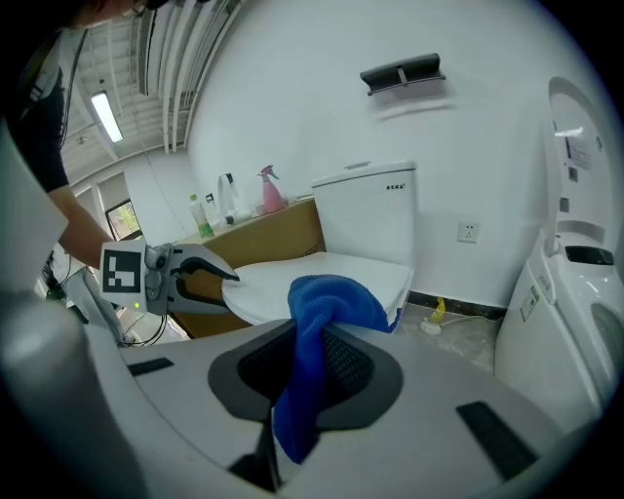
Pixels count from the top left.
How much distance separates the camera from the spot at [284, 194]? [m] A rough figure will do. 0.81 meters.
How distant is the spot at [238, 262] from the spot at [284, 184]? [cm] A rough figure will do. 75 centimeters.
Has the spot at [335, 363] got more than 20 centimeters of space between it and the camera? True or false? False.
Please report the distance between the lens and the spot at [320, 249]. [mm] 674 millimeters.
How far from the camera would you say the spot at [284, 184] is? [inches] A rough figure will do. 39 inches.
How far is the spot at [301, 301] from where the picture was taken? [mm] 108 millimeters.
